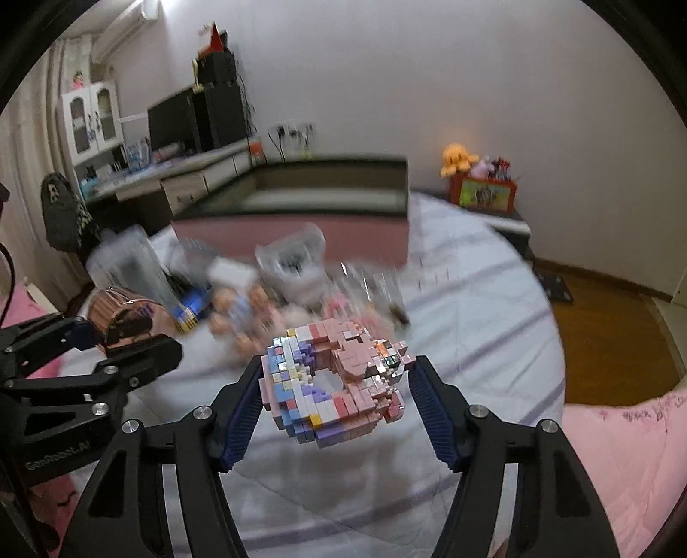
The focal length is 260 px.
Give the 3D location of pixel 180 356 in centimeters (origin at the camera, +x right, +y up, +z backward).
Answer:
(-8.0, -3.1, -11.4)

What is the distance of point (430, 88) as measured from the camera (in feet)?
3.03

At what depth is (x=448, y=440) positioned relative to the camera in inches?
2.54

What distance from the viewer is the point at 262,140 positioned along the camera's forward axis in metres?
1.28

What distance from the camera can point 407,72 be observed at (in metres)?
0.90

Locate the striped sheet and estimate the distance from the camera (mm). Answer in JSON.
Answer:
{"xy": [472, 301], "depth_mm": 194}

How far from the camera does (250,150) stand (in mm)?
1232

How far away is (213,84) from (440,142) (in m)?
1.17

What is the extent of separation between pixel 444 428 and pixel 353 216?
0.18 metres

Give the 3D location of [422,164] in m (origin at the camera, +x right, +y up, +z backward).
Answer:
(0.431, 0.668, -1.195)

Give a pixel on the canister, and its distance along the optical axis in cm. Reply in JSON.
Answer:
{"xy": [125, 318], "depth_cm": 9.4}

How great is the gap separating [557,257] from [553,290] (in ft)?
0.95

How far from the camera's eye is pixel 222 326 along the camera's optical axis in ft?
0.53

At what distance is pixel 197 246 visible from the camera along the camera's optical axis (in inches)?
9.05

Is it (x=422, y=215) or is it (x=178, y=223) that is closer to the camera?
(x=178, y=223)

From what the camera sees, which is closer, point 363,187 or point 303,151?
point 363,187

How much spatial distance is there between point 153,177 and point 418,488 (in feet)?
4.88

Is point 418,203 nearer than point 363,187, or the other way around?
point 418,203

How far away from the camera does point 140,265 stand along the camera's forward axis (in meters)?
0.16
